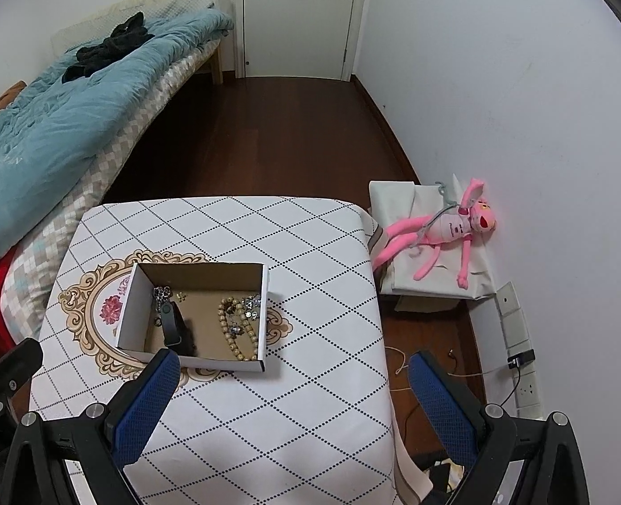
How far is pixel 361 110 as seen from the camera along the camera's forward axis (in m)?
1.686

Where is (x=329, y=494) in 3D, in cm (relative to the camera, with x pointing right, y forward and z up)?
(2.9, 23.9, -29.2)

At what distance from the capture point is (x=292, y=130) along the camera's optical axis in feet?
4.695

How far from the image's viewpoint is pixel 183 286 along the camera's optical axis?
0.366 metres

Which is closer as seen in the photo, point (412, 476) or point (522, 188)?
point (412, 476)

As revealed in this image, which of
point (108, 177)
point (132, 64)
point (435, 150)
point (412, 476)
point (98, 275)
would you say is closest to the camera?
point (412, 476)

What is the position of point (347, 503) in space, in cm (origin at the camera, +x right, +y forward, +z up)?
(5.3, 23.2, -30.7)

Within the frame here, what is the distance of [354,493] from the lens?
0.788 feet

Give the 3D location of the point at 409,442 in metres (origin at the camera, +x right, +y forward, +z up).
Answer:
(0.308, 0.636, -0.555)

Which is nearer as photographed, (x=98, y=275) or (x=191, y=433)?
(x=191, y=433)

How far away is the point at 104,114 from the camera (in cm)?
49.2

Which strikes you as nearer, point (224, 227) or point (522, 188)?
point (224, 227)

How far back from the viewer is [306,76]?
195.4 centimetres

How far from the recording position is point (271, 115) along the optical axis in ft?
4.974

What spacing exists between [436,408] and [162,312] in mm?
314

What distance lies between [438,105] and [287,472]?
47.76 inches

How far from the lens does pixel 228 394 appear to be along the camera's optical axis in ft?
0.990

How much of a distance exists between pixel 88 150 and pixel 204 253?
1.414ft

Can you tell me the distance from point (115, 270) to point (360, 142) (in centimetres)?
137.6

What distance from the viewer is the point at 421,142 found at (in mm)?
1093

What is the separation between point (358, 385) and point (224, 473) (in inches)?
8.19

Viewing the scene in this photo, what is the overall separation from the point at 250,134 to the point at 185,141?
0.361 metres

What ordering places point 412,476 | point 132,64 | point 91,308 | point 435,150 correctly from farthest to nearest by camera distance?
1. point 435,150
2. point 132,64
3. point 91,308
4. point 412,476
